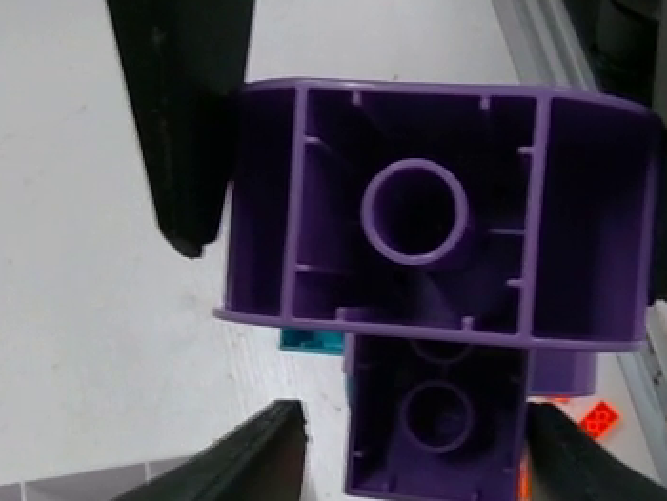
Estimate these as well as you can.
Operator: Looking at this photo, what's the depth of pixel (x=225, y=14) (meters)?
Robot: 0.114 meters
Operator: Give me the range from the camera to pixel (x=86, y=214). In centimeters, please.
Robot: 54.9 centimeters
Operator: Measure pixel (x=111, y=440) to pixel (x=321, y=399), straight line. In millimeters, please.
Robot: 134 millimeters
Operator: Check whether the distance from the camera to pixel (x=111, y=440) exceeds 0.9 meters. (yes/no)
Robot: no
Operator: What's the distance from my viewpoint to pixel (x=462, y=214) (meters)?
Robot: 0.094 meters
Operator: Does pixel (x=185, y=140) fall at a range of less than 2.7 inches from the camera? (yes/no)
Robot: no
